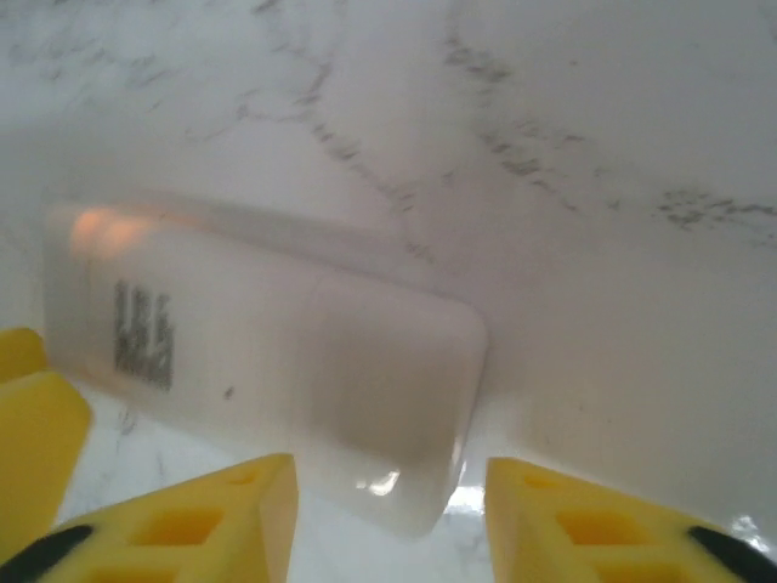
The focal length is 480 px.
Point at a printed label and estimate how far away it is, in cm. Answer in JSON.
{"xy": [143, 333], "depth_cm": 12.2}
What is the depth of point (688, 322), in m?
0.09
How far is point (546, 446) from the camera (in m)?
0.10
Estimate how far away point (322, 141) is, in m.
0.11
